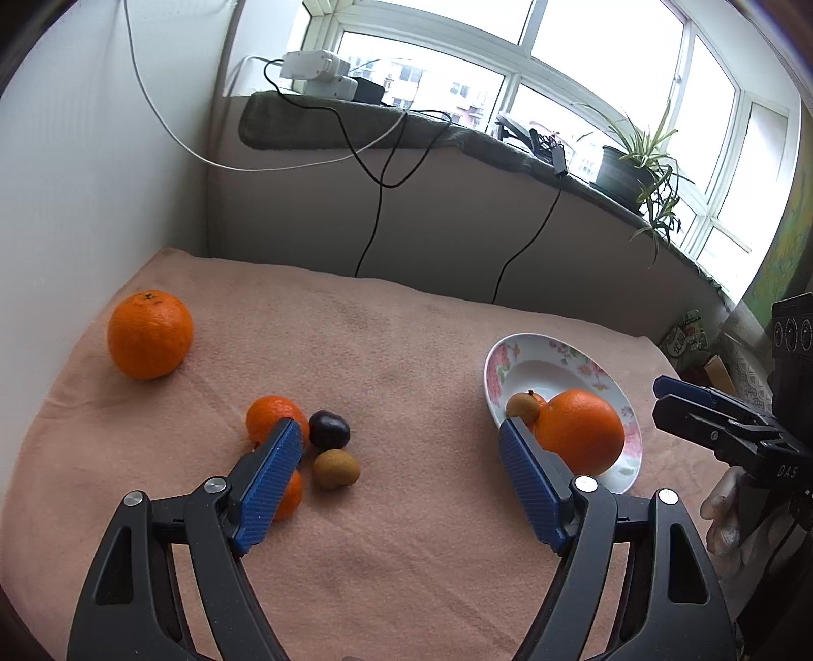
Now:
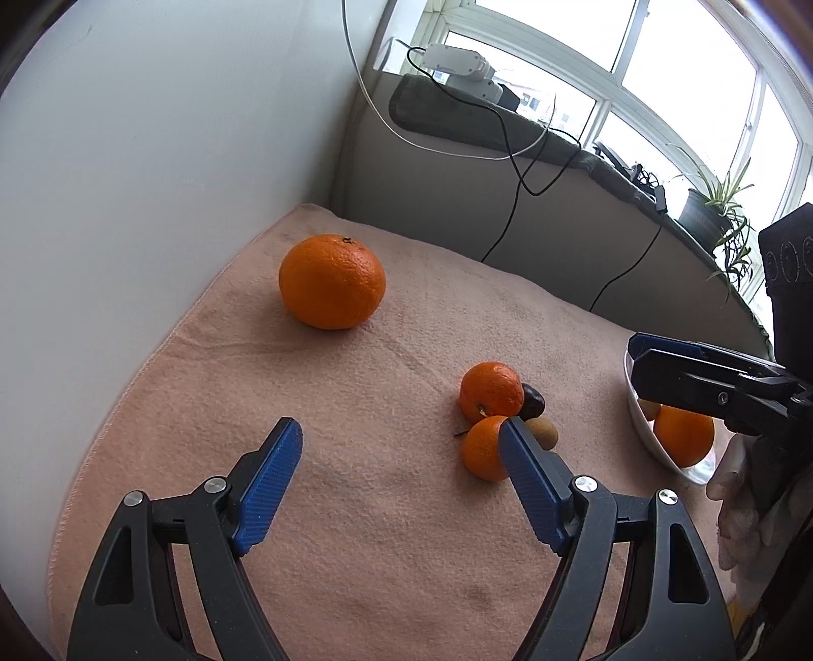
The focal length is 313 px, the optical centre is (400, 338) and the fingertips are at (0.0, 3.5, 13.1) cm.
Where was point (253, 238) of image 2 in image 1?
[109, 300]
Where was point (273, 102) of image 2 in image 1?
[92, 180]
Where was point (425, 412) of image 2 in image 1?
[215, 451]
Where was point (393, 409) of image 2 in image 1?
[188, 449]
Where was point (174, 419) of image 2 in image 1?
[51, 467]
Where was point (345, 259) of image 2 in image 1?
[139, 317]
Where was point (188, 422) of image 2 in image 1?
[58, 469]
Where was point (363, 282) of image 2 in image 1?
[154, 336]
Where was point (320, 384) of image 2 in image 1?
[138, 430]
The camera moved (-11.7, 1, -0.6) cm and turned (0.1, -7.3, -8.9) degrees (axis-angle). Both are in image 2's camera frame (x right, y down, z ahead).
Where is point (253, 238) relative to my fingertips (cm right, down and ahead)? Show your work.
Match in image 1: (109, 300)
Lens distortion: too large to triangulate
Depth by eye ≈ 24.2 cm
Right of the camera ≈ -12.8 cm
Down from the camera ≈ -8.7 cm
From the fingertips = (right, down, depth) − fingertips = (-12.8, -8.7, 24.2) − (0.0, 3.5, 13.1) = (-12.8, -12.2, 11.1) cm
Between the fingers? no
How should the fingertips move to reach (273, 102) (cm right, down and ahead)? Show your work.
Match in image 1: (92, 180)
Lens distortion: too large to triangulate
Depth by eye ≈ 16.8 cm
Right of the camera ≈ -9.4 cm
Down from the camera ≈ -17.4 cm
From the fingertips = (right, down, depth) − fingertips = (-9.4, -17.4, 16.8) − (0.0, 3.5, 13.1) = (-9.4, -20.9, 3.7) cm
Between the fingers? no
